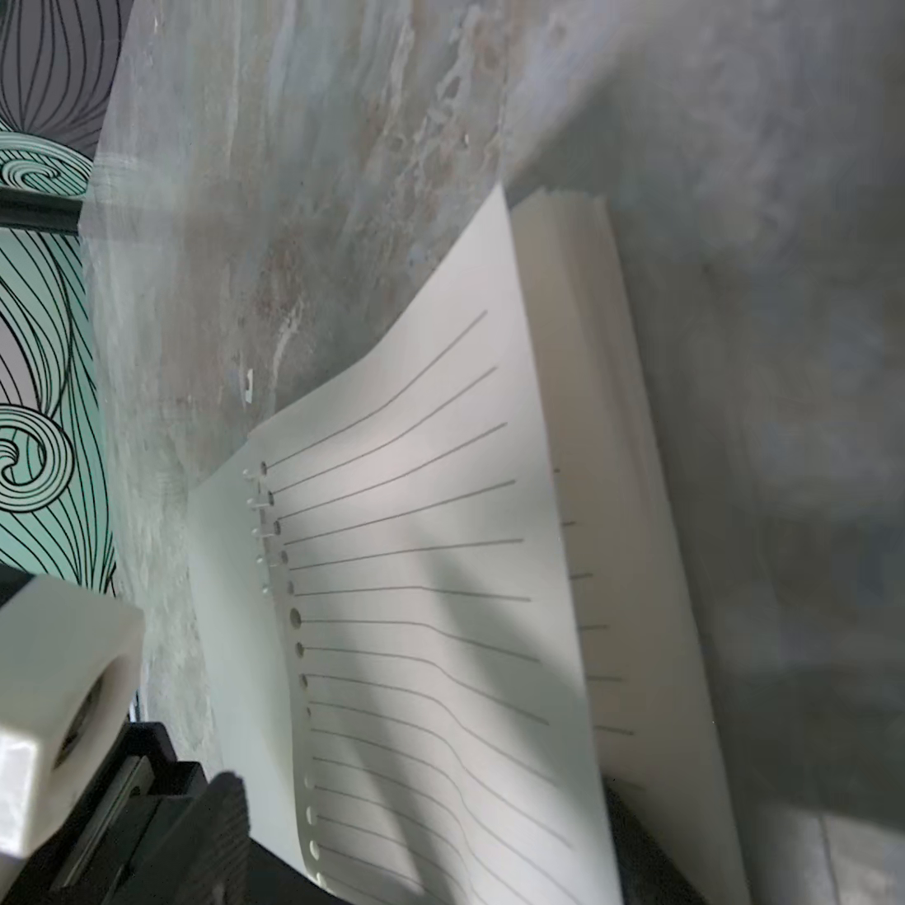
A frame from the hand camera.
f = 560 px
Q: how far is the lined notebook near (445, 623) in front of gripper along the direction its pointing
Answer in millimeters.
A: That'd be 36mm.
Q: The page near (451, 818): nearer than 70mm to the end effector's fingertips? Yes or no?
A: Yes
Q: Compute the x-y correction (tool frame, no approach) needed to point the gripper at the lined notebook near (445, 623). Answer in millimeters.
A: It needs 11mm to the right and 8mm up.
